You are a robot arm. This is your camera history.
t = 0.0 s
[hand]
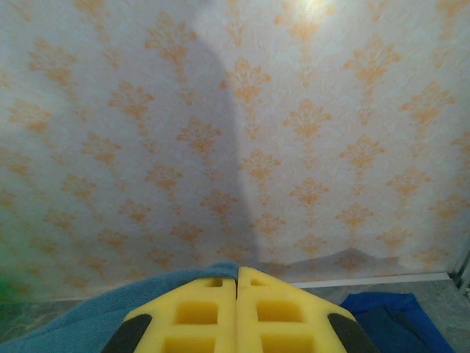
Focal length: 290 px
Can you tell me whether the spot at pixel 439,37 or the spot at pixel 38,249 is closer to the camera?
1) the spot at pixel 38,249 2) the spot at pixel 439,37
2)
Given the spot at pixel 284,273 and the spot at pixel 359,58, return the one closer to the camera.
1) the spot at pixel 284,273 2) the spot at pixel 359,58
2)
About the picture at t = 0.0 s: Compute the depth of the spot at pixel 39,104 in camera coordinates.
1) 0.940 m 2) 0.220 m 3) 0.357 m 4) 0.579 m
3)
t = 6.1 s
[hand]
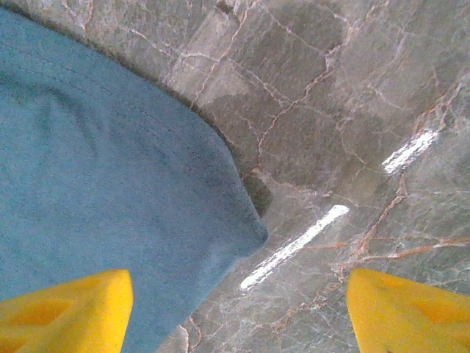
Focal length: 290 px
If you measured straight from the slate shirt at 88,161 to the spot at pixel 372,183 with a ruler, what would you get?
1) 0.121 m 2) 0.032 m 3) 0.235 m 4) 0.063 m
1)
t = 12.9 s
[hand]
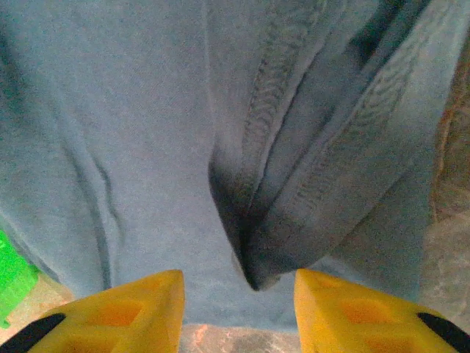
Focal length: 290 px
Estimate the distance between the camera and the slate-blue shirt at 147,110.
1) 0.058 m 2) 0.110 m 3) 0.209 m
2)
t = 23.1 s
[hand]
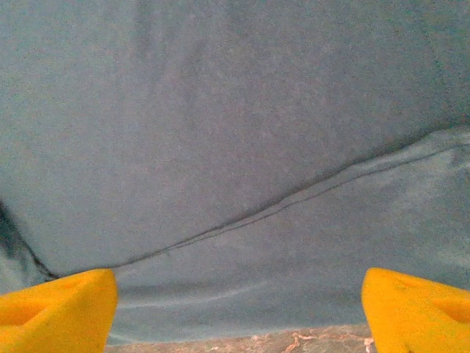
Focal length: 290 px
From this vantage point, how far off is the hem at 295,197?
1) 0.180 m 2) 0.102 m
1)
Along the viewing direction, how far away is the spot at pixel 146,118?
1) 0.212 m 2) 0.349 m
1)
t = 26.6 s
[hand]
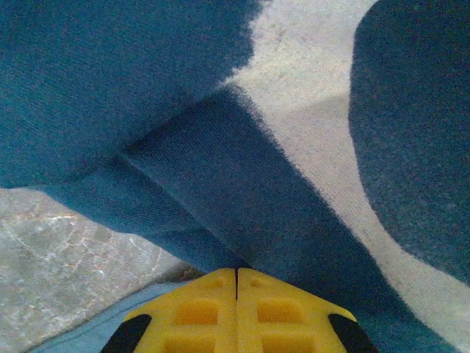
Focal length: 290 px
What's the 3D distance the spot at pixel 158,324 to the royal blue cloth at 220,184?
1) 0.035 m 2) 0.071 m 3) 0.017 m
1)
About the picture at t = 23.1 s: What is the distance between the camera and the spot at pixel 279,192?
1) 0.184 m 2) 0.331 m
1)
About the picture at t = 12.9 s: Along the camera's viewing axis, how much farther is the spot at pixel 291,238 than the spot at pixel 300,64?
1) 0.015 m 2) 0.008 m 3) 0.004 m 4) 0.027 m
4)
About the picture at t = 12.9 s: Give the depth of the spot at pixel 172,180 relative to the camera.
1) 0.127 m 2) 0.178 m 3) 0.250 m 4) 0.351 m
1)
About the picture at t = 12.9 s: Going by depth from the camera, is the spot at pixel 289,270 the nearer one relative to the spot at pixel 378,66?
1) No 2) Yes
1)
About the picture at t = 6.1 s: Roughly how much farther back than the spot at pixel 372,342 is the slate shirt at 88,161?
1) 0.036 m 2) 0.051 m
2)
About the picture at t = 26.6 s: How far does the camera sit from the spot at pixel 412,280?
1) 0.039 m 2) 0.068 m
2)
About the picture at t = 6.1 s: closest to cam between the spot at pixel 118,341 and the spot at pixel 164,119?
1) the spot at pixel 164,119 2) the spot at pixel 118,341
2)
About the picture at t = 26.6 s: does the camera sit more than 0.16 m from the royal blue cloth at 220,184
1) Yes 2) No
2)
